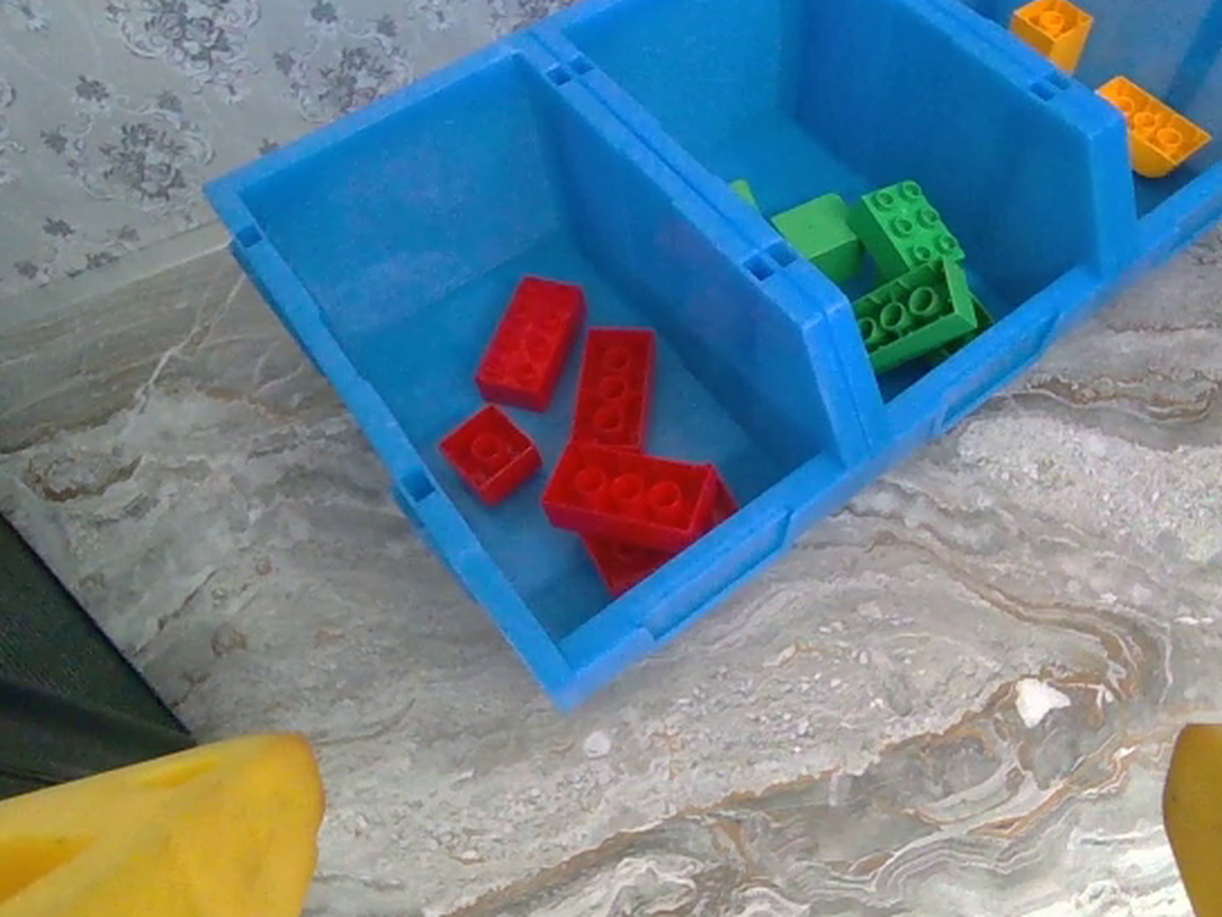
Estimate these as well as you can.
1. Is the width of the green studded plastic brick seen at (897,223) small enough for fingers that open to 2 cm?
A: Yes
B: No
B
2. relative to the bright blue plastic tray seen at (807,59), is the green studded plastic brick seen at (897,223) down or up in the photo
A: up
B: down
B
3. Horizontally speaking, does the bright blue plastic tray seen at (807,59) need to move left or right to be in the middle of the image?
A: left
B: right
A
